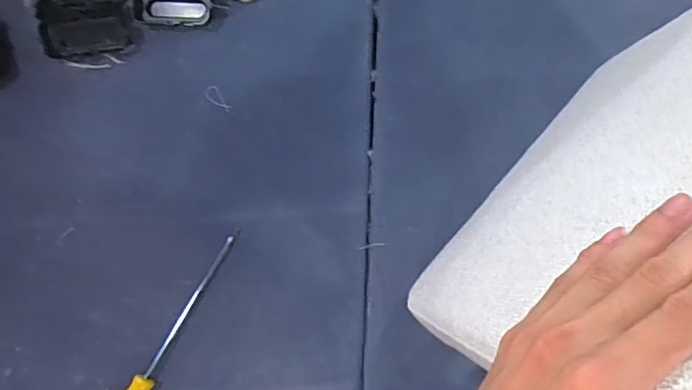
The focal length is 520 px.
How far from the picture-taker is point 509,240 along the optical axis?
401mm

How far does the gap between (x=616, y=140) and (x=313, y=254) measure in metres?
0.417

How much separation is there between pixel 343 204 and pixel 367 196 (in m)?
0.035

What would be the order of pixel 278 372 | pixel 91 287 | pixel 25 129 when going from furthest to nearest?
pixel 25 129
pixel 91 287
pixel 278 372

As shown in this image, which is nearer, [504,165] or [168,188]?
[504,165]

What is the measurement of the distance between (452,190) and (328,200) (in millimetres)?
168

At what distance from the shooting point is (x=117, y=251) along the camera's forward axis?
73.2cm

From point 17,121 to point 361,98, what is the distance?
0.499 m

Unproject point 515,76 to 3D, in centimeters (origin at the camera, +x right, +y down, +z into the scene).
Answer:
(24.0, -16.8, 70.6)

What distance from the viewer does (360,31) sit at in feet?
2.505

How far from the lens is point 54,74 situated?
80.0 cm

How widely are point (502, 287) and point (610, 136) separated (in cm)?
14.6

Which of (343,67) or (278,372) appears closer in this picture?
(278,372)

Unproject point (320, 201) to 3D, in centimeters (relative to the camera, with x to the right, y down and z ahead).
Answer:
(-3.2, 0.9, 70.2)

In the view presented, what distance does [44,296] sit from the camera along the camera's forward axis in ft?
2.409

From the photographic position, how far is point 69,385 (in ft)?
2.283

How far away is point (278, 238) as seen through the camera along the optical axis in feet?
2.264

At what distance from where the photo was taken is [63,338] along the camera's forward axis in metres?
0.711

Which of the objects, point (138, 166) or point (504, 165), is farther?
point (138, 166)

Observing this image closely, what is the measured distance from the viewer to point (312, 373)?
25.48 inches

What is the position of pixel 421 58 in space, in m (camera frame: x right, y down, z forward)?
(0.112, -0.199, 0.741)

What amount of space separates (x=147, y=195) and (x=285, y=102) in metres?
0.230

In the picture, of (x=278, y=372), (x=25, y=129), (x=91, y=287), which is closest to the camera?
(x=278, y=372)
